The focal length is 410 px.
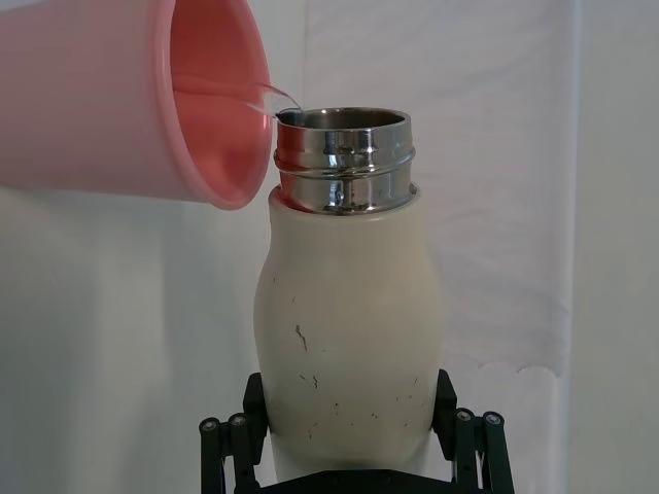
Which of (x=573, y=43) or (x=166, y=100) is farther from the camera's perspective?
(x=573, y=43)

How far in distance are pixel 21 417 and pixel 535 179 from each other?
1.424 feet

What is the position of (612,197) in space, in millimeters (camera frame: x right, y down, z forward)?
(289, -58, 415)

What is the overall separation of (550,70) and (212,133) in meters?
0.388

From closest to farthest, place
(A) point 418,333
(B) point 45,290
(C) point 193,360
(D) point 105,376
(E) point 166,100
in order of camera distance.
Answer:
(E) point 166,100 → (A) point 418,333 → (B) point 45,290 → (D) point 105,376 → (C) point 193,360

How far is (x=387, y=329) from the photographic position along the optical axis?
121 millimetres

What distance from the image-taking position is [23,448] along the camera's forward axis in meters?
0.140

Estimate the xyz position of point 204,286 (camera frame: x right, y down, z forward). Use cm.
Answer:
(-8.2, 2.1, 26.2)

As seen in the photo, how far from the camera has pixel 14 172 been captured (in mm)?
119

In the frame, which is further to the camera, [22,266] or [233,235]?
[233,235]

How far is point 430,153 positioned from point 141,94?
0.379m

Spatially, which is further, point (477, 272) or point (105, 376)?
point (477, 272)

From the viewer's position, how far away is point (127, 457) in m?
0.193

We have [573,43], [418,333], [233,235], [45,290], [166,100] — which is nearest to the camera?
[166,100]

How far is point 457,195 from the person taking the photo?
0.427 m

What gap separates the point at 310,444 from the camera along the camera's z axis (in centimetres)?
14.1

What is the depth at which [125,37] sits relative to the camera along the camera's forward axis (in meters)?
0.086

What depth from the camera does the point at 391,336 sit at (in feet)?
0.398

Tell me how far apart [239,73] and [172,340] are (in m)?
0.153

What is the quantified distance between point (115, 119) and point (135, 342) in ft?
0.444

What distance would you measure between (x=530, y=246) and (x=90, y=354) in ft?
1.290

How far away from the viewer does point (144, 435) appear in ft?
0.675

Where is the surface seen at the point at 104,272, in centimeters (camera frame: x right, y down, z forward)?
(-9.9, 0.8, 17.6)
